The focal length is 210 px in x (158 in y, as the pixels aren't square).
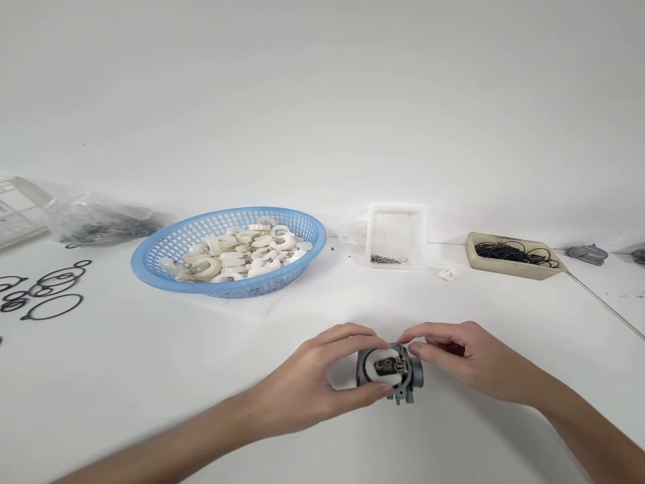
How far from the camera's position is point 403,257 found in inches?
17.81

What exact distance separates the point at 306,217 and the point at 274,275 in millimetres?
187

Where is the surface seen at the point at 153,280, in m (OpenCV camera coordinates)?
(-0.207, 0.063, 0.316)

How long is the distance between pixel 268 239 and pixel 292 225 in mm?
68

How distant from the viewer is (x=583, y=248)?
39.5cm

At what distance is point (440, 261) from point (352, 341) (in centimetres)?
32.4

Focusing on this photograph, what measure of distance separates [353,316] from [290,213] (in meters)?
0.303

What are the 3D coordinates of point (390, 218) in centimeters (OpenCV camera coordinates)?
(15.0, -7.0, 44.9)

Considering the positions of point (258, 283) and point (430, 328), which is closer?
point (430, 328)

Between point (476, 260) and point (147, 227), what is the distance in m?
0.755

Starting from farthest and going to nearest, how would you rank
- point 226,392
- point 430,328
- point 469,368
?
point 226,392
point 430,328
point 469,368

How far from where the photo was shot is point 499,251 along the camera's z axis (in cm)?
40.7

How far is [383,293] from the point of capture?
0.376 metres

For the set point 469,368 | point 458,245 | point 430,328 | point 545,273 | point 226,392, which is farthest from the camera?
point 458,245

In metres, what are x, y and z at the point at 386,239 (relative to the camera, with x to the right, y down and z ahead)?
(0.143, -0.009, 0.453)

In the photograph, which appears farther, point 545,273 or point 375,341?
point 545,273

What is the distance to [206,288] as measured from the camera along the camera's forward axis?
31.1 centimetres

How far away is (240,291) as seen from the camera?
1.132 ft

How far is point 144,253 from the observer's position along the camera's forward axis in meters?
0.375

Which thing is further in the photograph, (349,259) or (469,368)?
(349,259)

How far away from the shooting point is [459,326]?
20.0 cm

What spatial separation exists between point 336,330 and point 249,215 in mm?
380

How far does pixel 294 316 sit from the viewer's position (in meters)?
0.351
